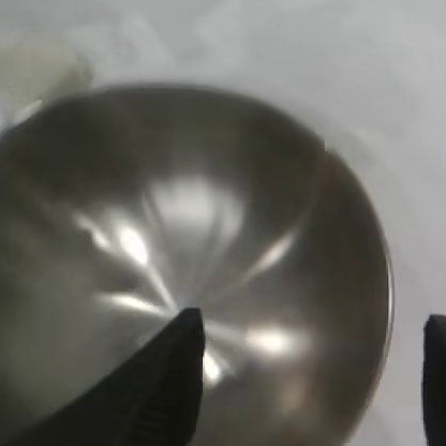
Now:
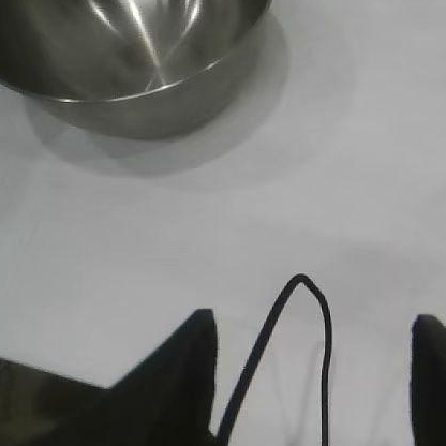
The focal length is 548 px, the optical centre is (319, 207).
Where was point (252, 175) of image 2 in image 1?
out of view
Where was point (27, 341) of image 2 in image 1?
out of view
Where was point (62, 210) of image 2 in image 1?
out of view
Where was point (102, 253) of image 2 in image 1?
out of view
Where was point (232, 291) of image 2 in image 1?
out of view
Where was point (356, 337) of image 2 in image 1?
out of view
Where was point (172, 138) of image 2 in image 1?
out of view
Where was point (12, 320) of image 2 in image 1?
out of view
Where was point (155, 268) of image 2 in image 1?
out of view
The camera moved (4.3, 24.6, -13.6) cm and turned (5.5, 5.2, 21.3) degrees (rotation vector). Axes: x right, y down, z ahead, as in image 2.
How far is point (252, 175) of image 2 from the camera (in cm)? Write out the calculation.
In image 1: out of view, so can't triangulate
Estimated depth ≈ 36.7 cm
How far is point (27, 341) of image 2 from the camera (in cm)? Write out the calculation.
In image 1: out of view, so can't triangulate
Estimated depth ≈ 31.4 cm
